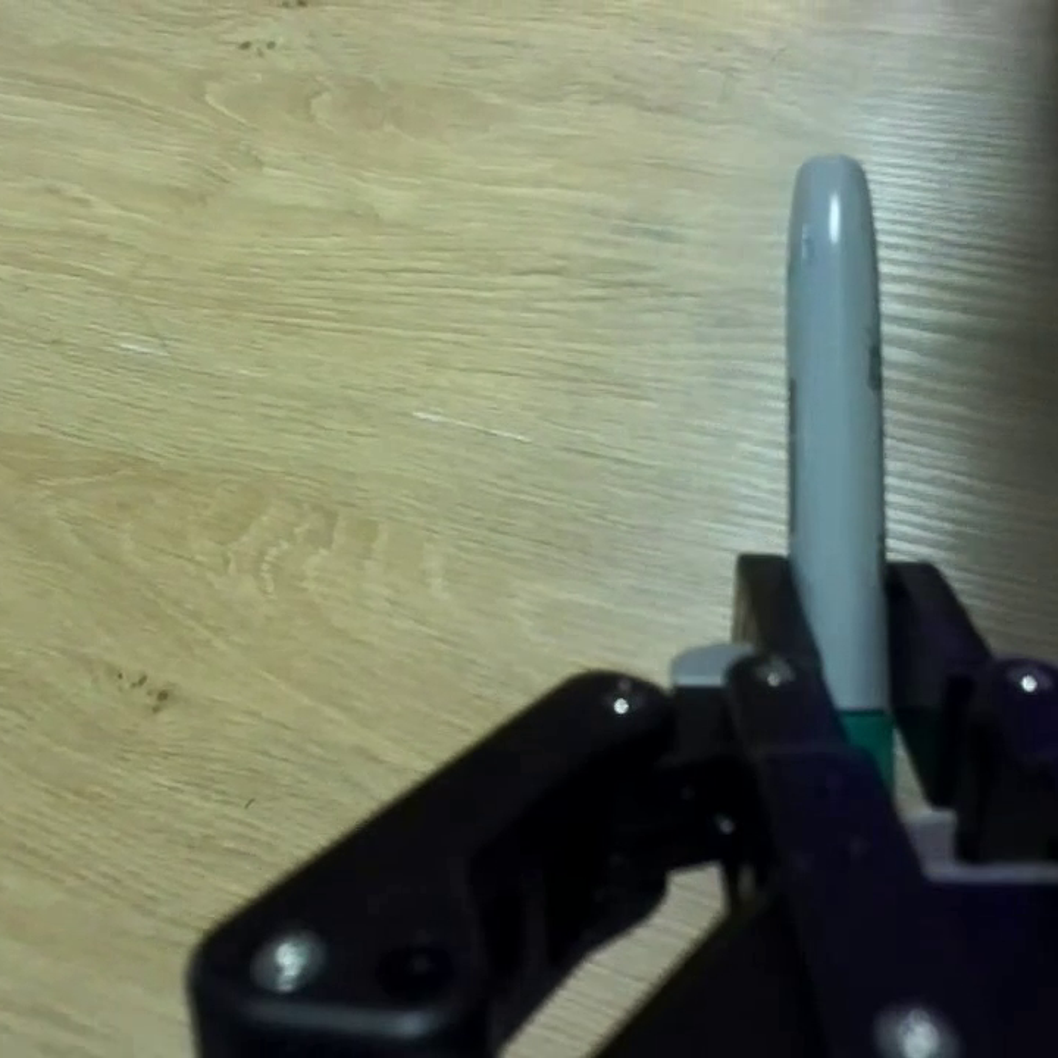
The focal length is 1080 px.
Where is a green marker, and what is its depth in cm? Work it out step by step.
Pixel: (835, 368)
Opposite edges: (787, 437), (883, 435)
Apparent size = √((883 - 787)² + (437 - 435)²) = 96 px
True size ≈ 1.4 cm
Depth = focal length × true size / apparent size = 1080 × 1.4 / 96 = 15.8 cm
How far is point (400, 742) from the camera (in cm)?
31.0
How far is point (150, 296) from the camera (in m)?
0.39
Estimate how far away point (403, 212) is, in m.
0.38
